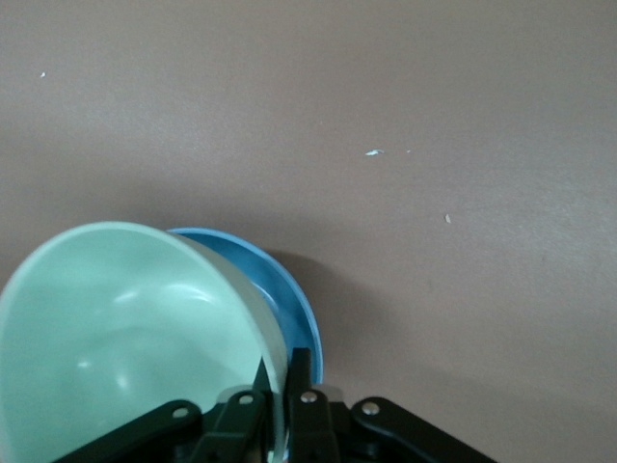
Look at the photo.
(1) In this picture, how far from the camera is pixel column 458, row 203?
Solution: 21.5 centimetres.
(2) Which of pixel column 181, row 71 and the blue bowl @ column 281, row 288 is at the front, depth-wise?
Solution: The blue bowl @ column 281, row 288.
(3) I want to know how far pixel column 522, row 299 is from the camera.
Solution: 21.0 centimetres.
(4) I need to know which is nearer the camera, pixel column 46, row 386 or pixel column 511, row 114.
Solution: Pixel column 46, row 386.
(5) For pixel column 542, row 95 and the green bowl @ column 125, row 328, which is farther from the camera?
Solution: Pixel column 542, row 95.
